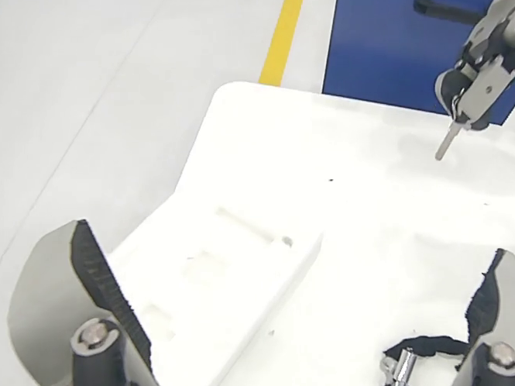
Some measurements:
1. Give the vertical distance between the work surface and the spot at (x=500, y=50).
~30.8 centimeters
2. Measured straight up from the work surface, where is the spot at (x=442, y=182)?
~0.0 centimeters
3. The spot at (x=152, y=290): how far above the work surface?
~3.1 centimeters
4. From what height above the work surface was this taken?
~46.1 centimeters
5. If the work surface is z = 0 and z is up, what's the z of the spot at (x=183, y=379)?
~4.0 centimeters
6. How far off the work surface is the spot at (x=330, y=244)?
~0.0 centimeters
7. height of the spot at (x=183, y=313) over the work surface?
~3.2 centimeters
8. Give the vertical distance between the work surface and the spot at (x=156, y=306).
~3.1 centimeters
